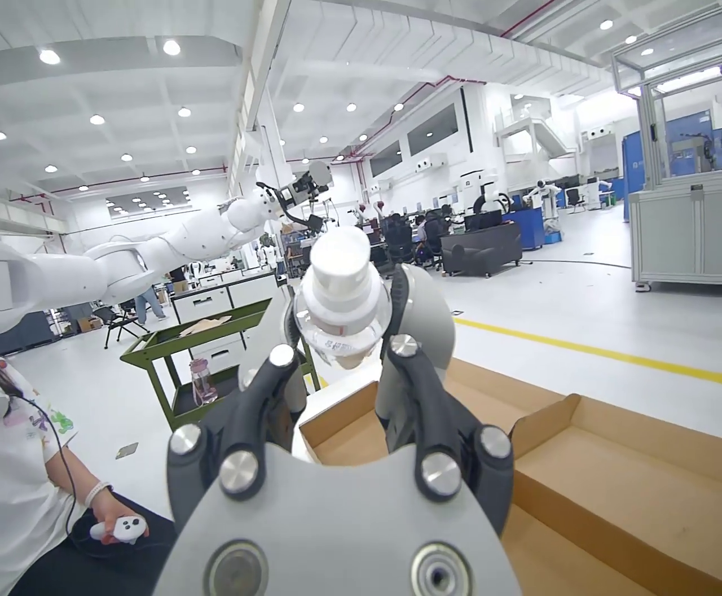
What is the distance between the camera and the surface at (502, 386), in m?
I'd estimate 0.602 m.
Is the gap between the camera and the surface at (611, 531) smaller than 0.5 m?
yes
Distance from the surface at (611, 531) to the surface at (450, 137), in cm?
They're about 672.1 cm apart.
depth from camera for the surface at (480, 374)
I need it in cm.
Maybe 65.7 cm.
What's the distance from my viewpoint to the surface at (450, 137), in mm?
5695 mm.
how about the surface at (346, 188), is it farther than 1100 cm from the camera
no
